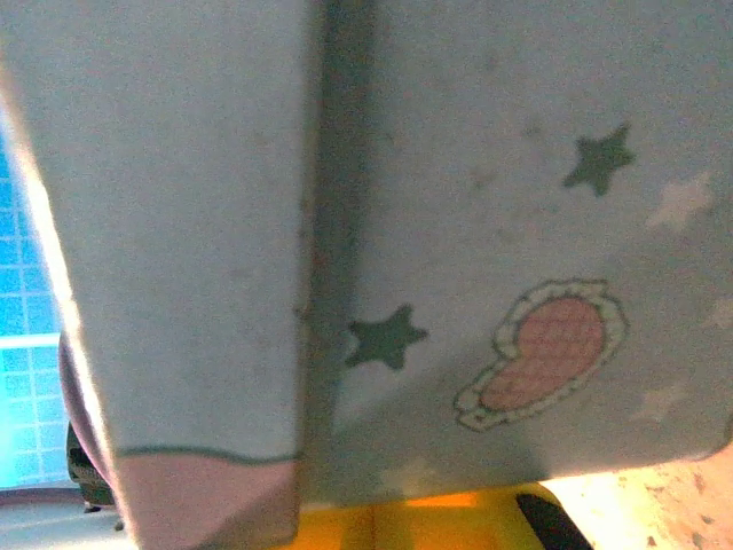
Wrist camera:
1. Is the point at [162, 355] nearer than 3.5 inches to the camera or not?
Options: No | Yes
Yes
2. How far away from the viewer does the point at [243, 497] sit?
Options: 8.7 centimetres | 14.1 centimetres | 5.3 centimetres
5.3 centimetres
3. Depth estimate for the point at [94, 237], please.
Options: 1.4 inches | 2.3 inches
1.4 inches
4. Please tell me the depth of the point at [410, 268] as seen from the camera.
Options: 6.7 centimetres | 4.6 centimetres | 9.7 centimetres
4.6 centimetres
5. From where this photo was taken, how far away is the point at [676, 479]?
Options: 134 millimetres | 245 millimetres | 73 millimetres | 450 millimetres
73 millimetres
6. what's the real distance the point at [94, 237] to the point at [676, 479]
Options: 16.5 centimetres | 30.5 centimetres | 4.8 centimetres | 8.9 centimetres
8.9 centimetres
